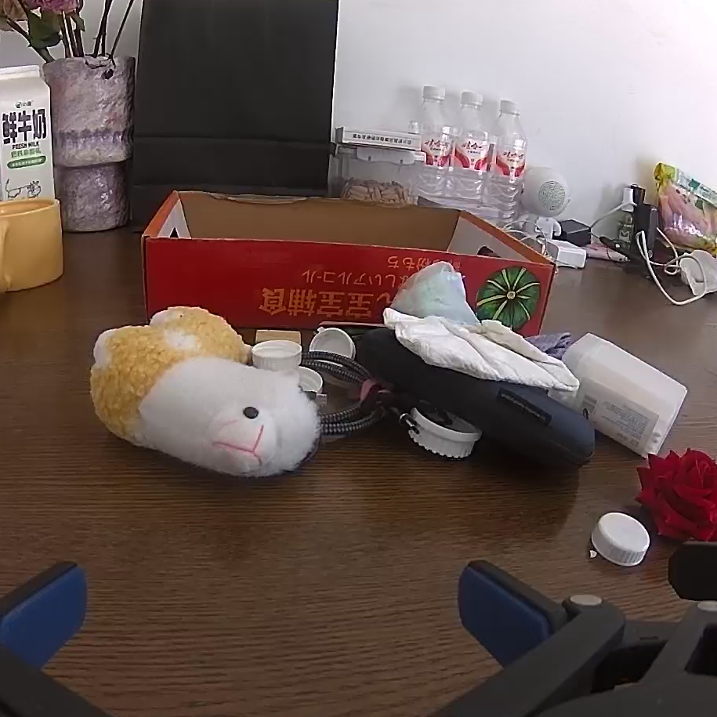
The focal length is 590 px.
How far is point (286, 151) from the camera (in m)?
0.689
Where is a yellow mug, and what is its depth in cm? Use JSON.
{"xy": [17, 237], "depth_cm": 48.3}
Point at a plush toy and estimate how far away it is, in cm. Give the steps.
Location: (174, 385)
Edges: (94, 351), (318, 428)
Size in pixels = √((318 - 94)² + (428 - 351)²) = 237 px
True size ≈ 11.4 cm
Depth = focal length · true size / size in pixels = 590 · 11.4 / 237 = 28.4 cm
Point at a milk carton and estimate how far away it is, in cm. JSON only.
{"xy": [17, 99], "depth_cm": 57.6}
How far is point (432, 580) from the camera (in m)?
0.228
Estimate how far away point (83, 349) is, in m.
0.401
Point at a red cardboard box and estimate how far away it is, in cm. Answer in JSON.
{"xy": [261, 261], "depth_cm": 41.1}
